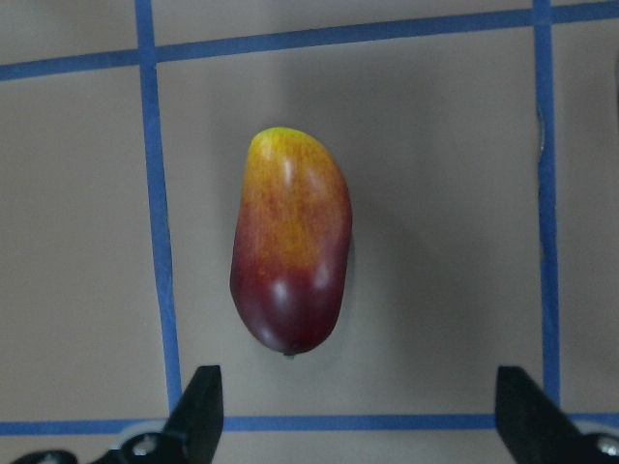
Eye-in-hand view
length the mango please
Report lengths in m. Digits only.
0.125
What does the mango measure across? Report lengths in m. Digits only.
0.065
